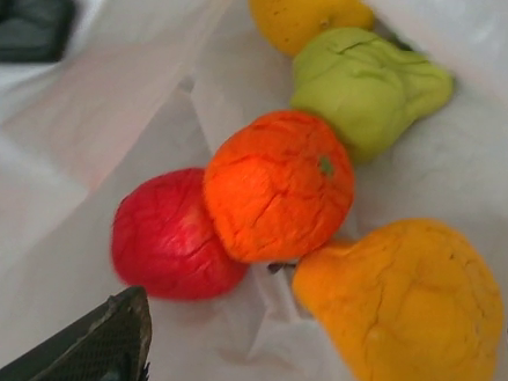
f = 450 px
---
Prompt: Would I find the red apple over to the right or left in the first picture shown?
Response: left

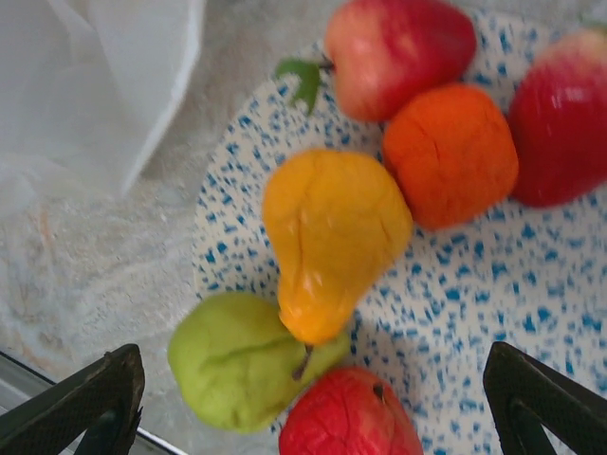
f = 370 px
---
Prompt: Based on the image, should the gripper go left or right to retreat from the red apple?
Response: left

